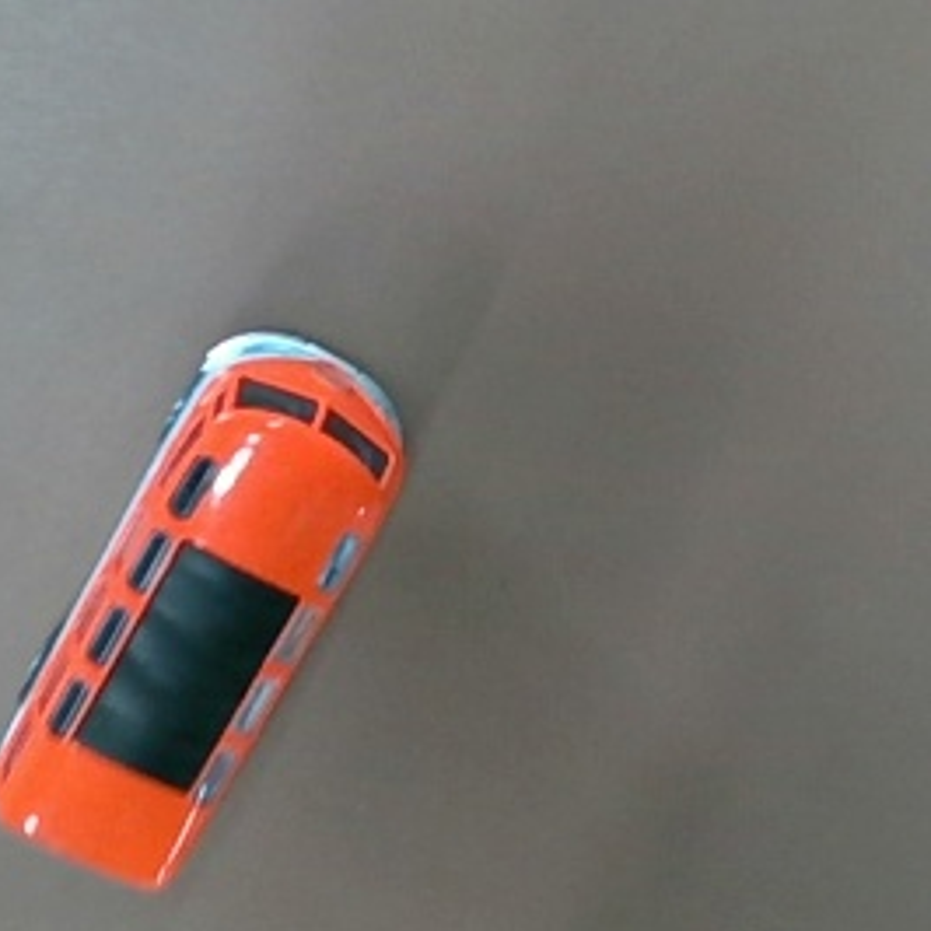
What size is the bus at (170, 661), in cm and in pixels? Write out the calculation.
Real size ≈ 12.7 cm
Edge pixels: (63, 856), (340, 357)
Size in pixels = √((340 - 63)² + (856 - 357)²) = 571 px
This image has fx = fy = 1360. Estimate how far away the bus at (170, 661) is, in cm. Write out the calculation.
Distance = focal length · real size / size in pixels = 1360 · 12.7 / 571 = 30.2 cm
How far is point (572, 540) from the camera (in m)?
0.344
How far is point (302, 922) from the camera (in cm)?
35.6
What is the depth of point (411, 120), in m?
0.317
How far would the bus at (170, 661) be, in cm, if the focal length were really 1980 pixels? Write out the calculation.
Distance = focal length · real size / size in pixels = 1980 · 12.7 / 571 = 44.0 cm
